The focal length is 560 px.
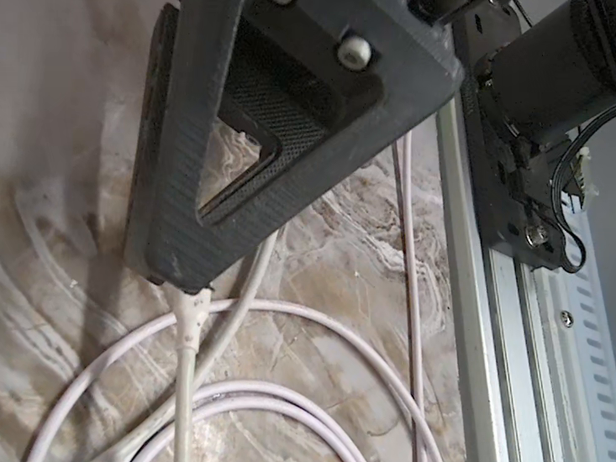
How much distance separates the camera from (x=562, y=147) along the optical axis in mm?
420

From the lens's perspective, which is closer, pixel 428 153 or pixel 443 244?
pixel 443 244

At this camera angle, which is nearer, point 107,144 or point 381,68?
point 381,68

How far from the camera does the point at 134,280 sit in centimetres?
18.8

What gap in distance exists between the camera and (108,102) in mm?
209

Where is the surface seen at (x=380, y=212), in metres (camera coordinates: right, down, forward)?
(0.034, -0.006, 0.286)

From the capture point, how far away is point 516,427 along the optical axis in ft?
0.97

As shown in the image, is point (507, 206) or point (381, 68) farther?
point (507, 206)

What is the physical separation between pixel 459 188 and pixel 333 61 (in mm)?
223

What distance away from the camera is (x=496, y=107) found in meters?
0.37

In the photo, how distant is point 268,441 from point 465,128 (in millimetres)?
236

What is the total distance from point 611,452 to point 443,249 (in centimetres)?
15.6

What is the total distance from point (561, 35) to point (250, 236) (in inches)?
10.87

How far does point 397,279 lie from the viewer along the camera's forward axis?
27.6 cm

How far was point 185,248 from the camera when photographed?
4.96 inches

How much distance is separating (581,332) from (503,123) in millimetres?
130

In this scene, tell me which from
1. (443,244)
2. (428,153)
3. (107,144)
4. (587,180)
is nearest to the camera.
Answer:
(107,144)

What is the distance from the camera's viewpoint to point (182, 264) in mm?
126

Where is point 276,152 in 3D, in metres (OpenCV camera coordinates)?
(-0.008, -0.017, 0.138)

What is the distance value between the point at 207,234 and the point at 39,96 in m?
0.10

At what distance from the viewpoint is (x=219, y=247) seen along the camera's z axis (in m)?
0.13

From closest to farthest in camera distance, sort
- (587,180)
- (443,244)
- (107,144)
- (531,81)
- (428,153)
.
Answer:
(107,144) → (443,244) → (428,153) → (531,81) → (587,180)

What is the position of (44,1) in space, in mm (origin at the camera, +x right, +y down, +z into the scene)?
(-98, -78, 208)
